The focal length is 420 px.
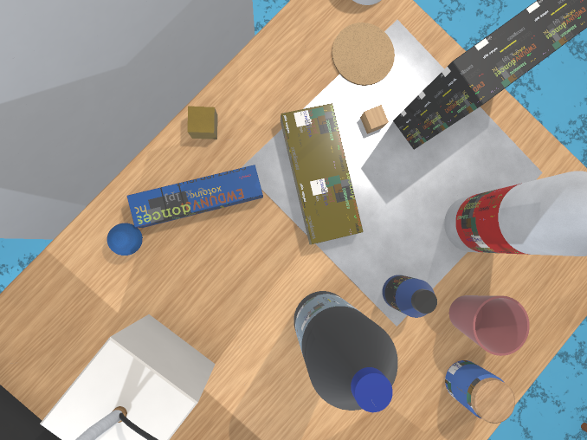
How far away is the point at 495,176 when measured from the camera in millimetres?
656

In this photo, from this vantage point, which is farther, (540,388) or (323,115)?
(540,388)

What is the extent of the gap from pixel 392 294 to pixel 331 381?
245mm

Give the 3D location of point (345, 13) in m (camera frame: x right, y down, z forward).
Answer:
(0.083, -0.325, 0.659)

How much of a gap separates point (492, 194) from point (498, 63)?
0.17 meters

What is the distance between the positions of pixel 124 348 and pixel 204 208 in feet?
0.69

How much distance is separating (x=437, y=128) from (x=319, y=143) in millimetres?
163

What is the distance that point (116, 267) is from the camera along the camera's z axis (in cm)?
61.7

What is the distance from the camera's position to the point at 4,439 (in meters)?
0.53

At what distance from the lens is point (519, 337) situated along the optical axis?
1.809 feet

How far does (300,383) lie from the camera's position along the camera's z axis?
24.49 inches

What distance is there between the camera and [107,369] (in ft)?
1.51

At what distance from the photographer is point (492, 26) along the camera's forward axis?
1.52 metres

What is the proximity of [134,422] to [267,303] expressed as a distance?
9.24 inches

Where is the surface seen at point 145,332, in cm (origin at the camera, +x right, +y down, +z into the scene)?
(-19.0, 14.5, 54.5)

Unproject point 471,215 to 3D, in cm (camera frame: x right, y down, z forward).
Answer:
(24.3, -0.6, 56.0)

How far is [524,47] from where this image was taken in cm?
44.3

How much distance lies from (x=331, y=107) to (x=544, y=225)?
325 millimetres

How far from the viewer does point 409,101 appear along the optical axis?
0.66m
